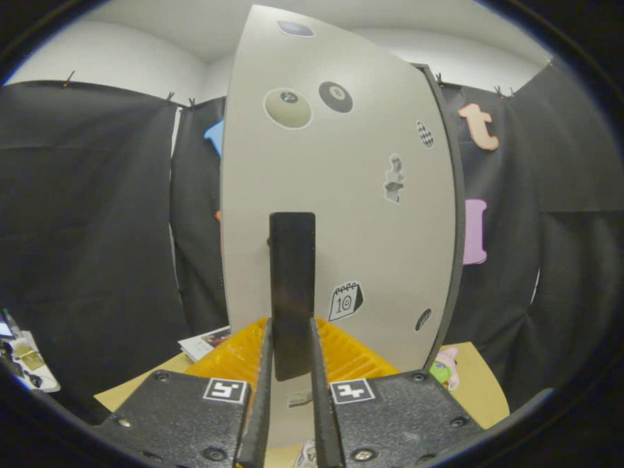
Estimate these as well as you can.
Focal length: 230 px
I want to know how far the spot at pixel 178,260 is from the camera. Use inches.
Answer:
44.8 inches
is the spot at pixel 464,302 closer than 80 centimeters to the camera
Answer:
No
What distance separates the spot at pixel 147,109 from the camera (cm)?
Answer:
87.6 centimeters
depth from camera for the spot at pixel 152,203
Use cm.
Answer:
100.4 centimeters
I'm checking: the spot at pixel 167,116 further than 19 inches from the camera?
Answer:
Yes
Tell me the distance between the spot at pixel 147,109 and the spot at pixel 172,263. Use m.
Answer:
1.044 meters
